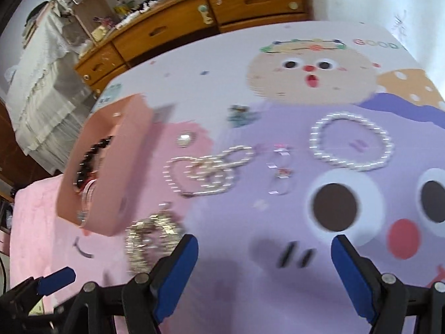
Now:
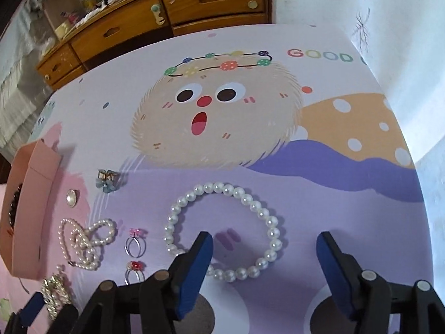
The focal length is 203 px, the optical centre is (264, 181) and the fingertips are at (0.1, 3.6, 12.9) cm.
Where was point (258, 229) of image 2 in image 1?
[375, 139]
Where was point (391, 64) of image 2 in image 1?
[426, 49]
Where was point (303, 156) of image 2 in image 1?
[387, 101]
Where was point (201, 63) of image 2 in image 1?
[292, 45]
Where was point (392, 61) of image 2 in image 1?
[426, 46]
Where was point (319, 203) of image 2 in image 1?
[405, 126]
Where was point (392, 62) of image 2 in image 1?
[426, 47]
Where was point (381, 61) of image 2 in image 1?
[418, 47]
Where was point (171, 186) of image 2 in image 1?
[305, 116]
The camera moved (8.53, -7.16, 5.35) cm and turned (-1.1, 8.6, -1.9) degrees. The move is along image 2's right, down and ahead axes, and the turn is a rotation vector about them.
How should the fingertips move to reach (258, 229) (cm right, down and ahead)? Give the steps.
Same point in image 1: (375, 139)
Lens distortion: too large to triangulate
Depth ≈ 12.9 cm
Right of the camera = (x − centre x) × depth / focal length = (258 − 264) × 12.9 / 203 = -0.4 cm
Down from the camera = (y − centre y) × depth / focal length = (229 − 181) × 12.9 / 203 = 3.1 cm
Offset = (right, down, depth) − fingertips = (-0.4, 3.1, 12.9) − (0.1, 3.6, 12.9) = (-0.5, -0.5, 0.0) cm
If I closed now, would that point be between the fingertips? yes
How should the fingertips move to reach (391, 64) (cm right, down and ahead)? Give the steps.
Same point in image 1: (426, 49)
Lens distortion: too large to triangulate
Depth ≈ 15.0 cm
Right of the camera ≈ 13.0 cm
Down from the camera ≈ -11.9 cm
Offset = (right, down, depth) − fingertips = (13.0, -11.9, 15.0) − (0.1, 3.6, 12.9) = (12.9, -15.5, 2.1) cm
If I closed now, would that point be between the fingertips? no
